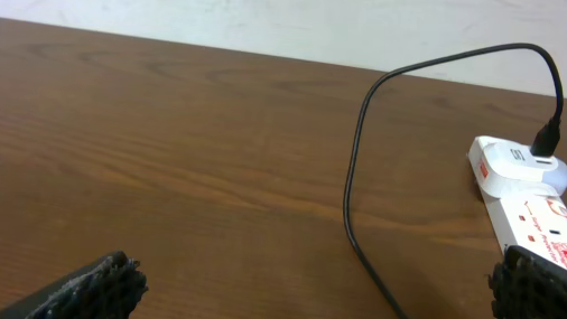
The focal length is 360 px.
What is the depth value of the spot at x=71, y=128? A rough figure will do.
About 41 centimetres.

What is the depth value of the charger at x=347, y=198? A rough figure will do.
About 33 centimetres.

What is the depth value of the spot at x=167, y=256? A rough figure will do.
About 28 centimetres.

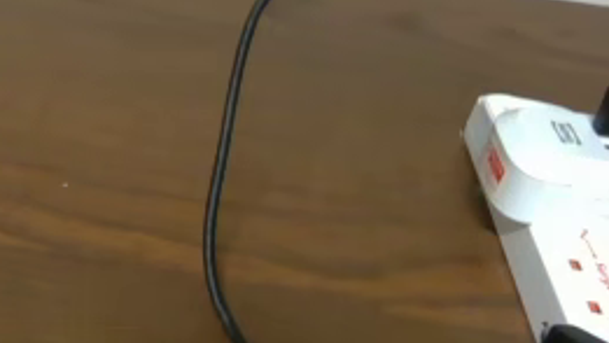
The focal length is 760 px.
What is the depth value of the spot at x=355, y=80? A rough figure will do.
About 45 centimetres.

What is the depth value of the spot at x=512, y=80? A rough figure will do.
About 48 centimetres.

What is the depth value of the spot at x=591, y=234? A rough figure will do.
About 33 centimetres.

